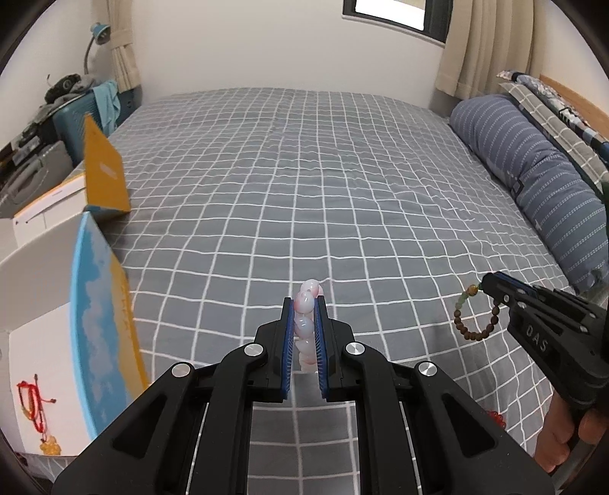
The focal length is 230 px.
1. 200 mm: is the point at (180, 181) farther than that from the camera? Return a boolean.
True
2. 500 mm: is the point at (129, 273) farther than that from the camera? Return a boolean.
False
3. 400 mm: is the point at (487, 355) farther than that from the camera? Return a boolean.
False
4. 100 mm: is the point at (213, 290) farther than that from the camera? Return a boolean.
True
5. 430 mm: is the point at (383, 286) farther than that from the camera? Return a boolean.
False
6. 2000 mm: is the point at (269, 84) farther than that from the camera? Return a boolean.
False
